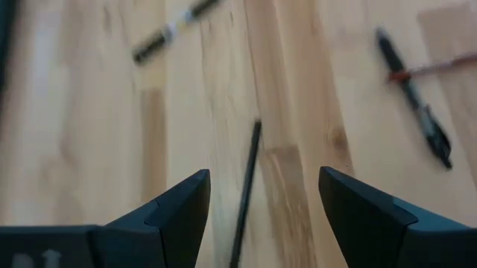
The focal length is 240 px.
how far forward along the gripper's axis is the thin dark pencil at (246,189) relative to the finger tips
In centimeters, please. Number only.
9.8
